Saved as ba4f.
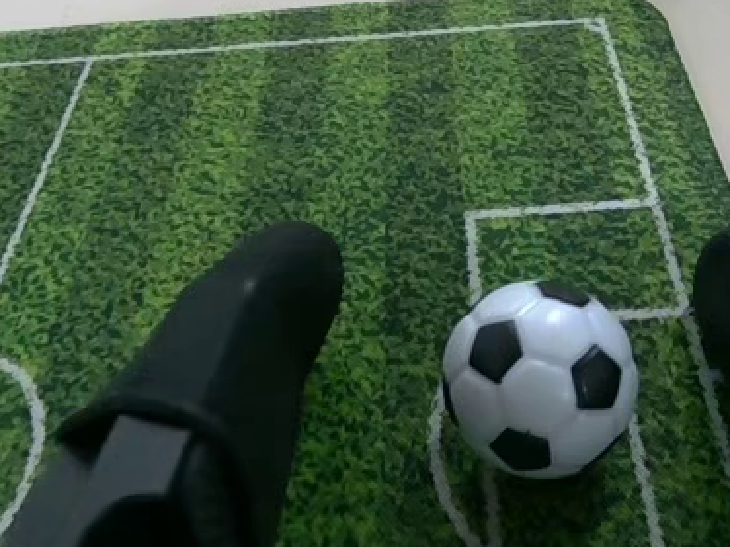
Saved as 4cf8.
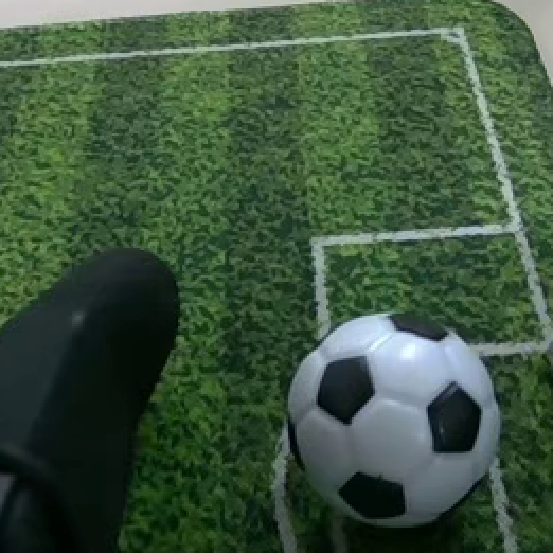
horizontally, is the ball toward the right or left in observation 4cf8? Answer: right
